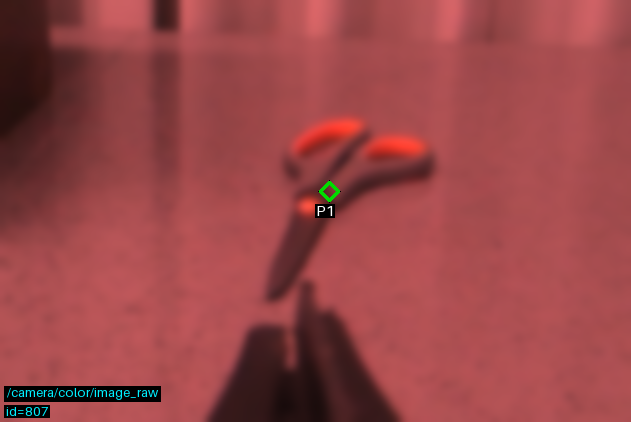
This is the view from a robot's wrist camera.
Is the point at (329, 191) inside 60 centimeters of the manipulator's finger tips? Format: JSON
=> {"estimate": true}
